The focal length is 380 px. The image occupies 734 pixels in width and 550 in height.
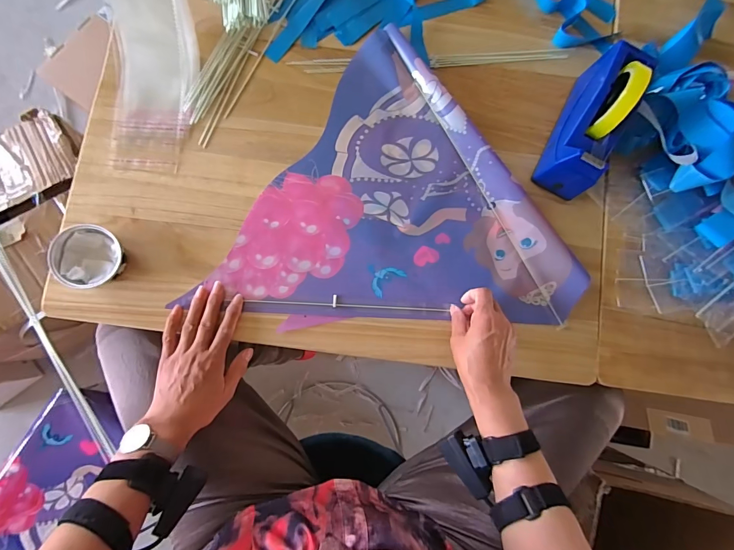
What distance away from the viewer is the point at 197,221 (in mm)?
532

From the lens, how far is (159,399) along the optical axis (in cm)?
46.1

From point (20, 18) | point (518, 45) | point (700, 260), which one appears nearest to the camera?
point (700, 260)

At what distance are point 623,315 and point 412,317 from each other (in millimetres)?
337

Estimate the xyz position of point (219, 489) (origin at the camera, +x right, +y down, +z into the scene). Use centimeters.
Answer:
(-18.9, 27.6, 48.4)

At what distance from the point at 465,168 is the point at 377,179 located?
0.139 metres

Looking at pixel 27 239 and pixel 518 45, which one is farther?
pixel 27 239

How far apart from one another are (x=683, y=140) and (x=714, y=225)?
0.135m

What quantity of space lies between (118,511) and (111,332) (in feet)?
0.815

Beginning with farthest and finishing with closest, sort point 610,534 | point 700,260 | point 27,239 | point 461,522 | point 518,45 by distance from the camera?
point 610,534 → point 27,239 → point 518,45 → point 700,260 → point 461,522

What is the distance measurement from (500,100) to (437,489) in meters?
0.606

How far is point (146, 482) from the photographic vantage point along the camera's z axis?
1.301 ft

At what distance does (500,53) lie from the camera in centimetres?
61.3

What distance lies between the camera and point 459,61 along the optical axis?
60.4 centimetres

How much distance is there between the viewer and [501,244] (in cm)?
57.4

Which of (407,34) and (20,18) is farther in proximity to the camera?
(20,18)

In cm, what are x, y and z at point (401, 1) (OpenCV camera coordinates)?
(5.4, -43.1, 59.2)

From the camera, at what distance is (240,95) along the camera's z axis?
560mm

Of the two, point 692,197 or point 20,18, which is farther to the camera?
point 20,18

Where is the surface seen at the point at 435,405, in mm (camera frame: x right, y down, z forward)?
(196, 375, 1081)

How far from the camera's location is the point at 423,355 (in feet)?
1.740

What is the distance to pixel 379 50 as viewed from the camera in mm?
590

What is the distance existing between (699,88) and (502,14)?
1.037 ft
